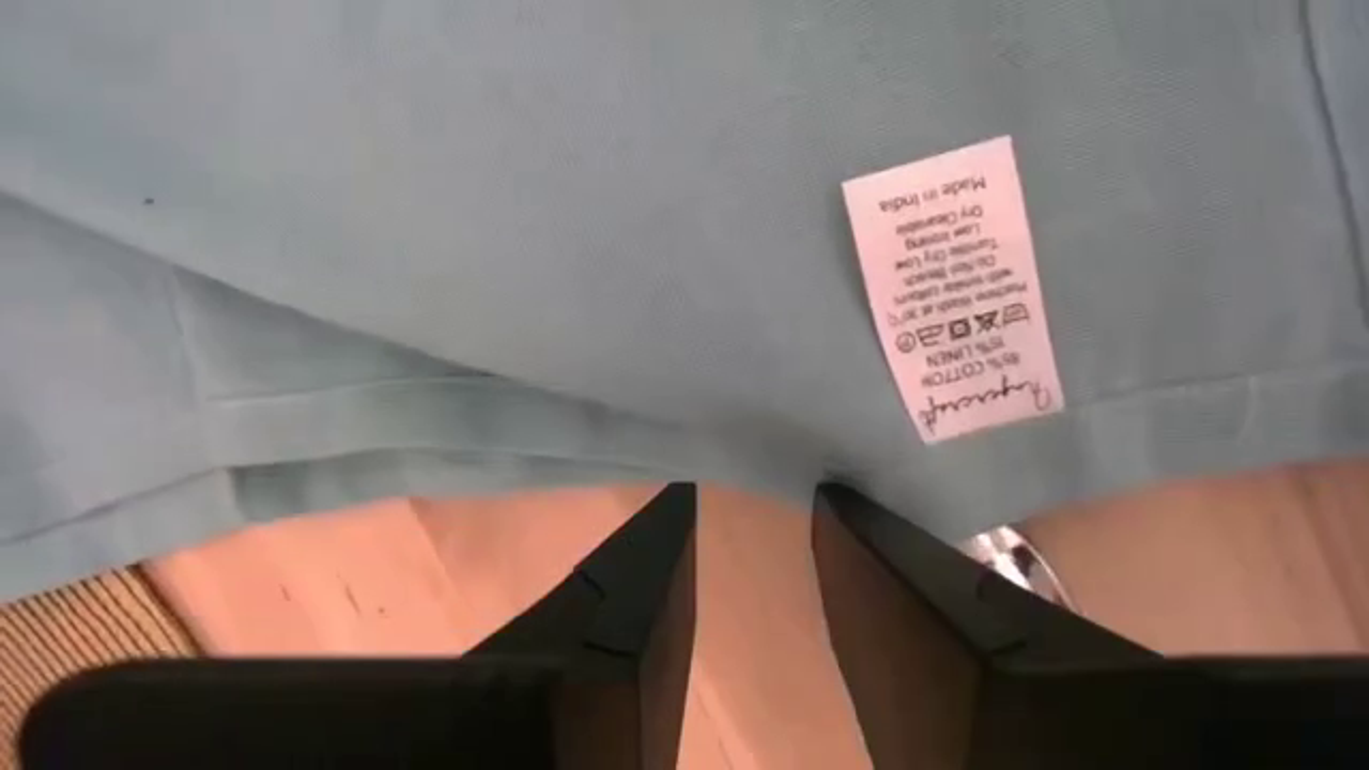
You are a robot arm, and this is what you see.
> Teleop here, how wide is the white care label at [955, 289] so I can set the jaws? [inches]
I'd put it at 0.9 in.
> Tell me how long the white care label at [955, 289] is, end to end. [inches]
I'd put the white care label at [955, 289] at 1.6 in.
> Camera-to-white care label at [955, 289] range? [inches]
Depth: 4.0 in.
